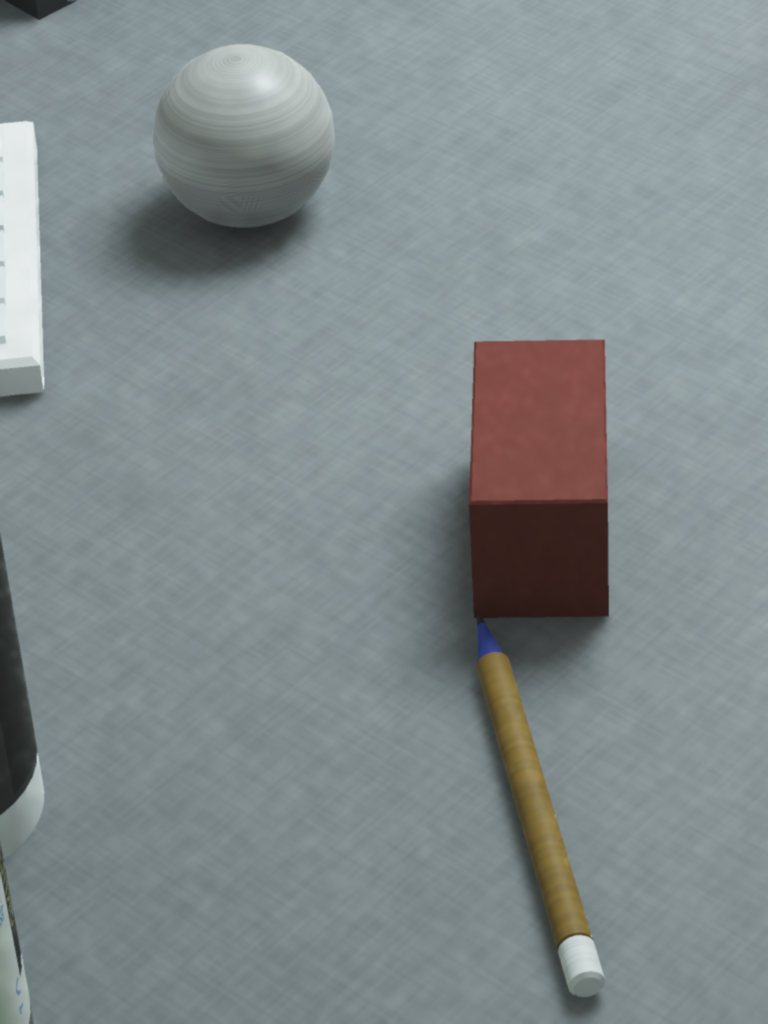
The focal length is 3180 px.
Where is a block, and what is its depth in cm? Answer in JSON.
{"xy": [539, 479], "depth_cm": 83.9}
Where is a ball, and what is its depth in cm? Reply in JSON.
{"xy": [243, 136], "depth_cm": 96.5}
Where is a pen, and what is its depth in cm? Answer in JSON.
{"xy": [538, 819], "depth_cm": 79.0}
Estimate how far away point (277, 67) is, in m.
0.97
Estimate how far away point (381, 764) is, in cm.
82.0
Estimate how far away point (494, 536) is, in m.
0.84
